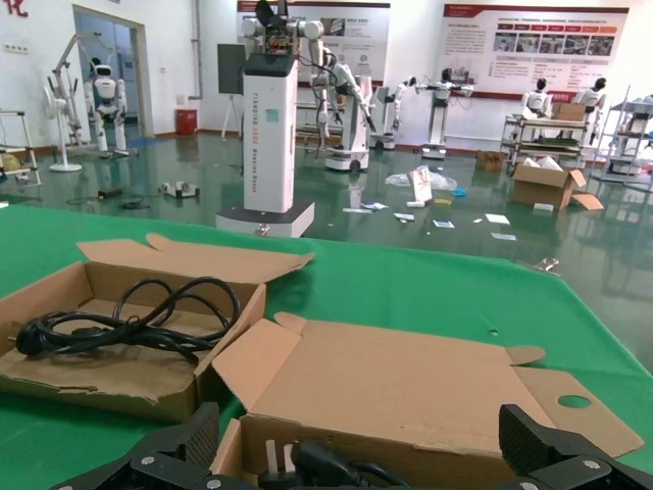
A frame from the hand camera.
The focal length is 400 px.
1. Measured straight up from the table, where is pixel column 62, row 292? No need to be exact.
3 cm
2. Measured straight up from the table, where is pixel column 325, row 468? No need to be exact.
5 cm
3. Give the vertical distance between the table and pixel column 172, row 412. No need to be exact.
2 cm
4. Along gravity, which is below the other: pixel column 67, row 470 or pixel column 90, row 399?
pixel column 67, row 470
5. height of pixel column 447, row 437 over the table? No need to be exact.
4 cm
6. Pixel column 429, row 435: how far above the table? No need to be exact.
4 cm
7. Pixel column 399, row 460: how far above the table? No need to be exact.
3 cm
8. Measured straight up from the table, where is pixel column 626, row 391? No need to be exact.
0 cm
